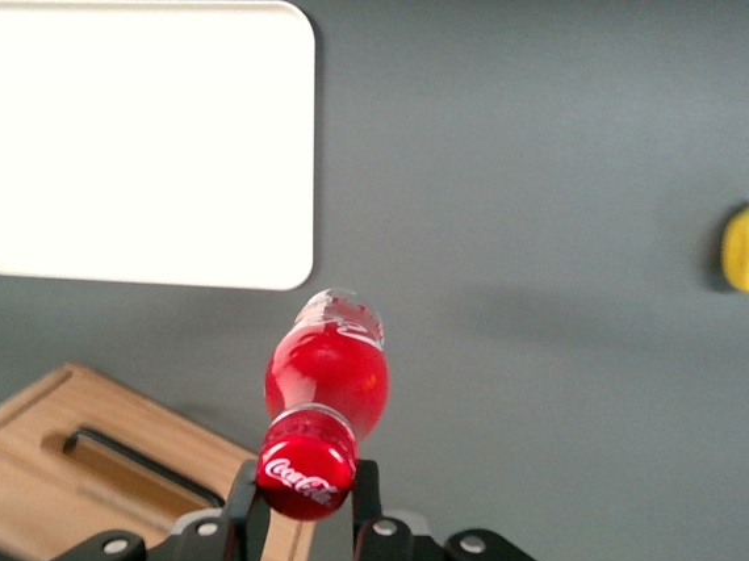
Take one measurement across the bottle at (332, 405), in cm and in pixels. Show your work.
Actual span ≈ 4.7 cm
Opposite edges: (265, 399), (382, 410)
Span in the image = sqrt((382 - 265)^2 + (410 - 399)^2) = 118 px
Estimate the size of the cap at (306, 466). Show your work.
Actual span ≈ 3.3 cm
Opposite edges: (291, 516), (325, 406)
Span in the image = sqrt((325 - 291)^2 + (516 - 406)^2) = 115 px
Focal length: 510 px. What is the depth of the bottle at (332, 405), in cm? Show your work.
Distance = focal length * actual span / span in the image = 510 * 4.7 / 118 = 20.3 cm
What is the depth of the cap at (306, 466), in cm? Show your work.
Distance = focal length * actual span / span in the image = 510 * 3.3 / 115 = 14.6 cm
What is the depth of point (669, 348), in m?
0.525
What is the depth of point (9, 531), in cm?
39.1
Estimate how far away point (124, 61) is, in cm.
47.4
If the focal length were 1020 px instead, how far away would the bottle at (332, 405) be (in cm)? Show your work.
Distance = focal length * actual span / span in the image = 1020 * 4.7 / 118 = 40.6 cm
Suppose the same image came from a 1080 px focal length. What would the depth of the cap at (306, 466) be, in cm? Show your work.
Distance = focal length * actual span / span in the image = 1080 * 3.3 / 115 = 31.0 cm
